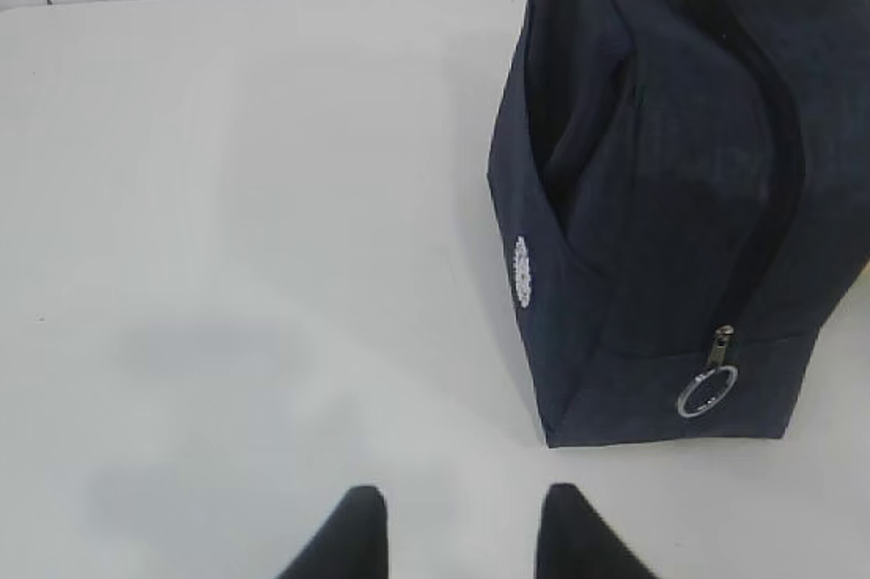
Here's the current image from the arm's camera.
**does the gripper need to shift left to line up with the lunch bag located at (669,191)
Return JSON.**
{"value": false}

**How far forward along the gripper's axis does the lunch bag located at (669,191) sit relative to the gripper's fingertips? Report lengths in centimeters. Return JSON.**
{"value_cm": 16.7}

